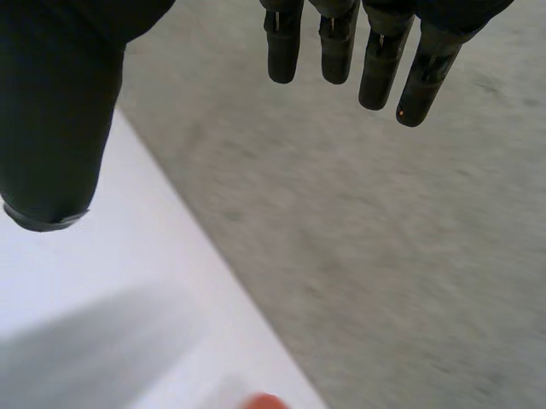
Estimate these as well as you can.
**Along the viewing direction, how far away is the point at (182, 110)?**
68.5 centimeters.

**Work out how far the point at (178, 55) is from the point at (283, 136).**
28.2 centimeters.

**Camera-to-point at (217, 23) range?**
67.0 centimeters.

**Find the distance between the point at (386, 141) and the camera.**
59.8 centimeters.

